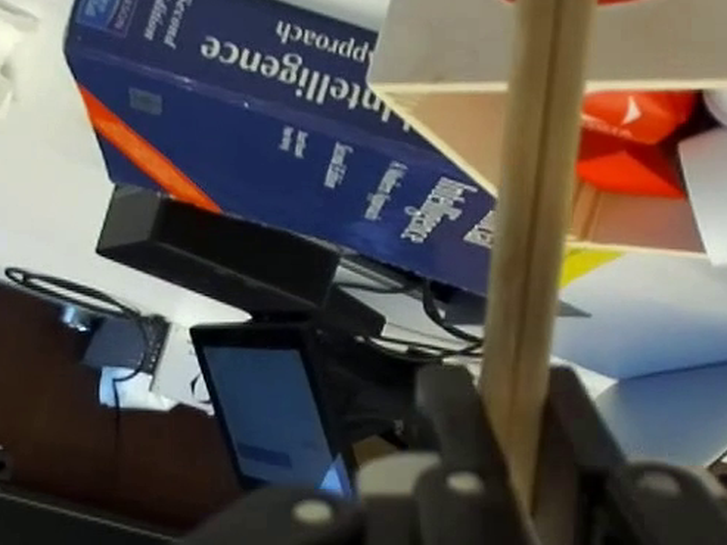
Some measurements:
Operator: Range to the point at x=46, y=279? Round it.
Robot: around 134 cm
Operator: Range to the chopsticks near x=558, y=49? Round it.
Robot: around 14 cm
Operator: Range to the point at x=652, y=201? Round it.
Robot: around 39 cm
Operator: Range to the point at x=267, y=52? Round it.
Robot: around 41 cm
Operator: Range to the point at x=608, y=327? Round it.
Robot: around 78 cm
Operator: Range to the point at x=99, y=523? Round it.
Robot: around 154 cm
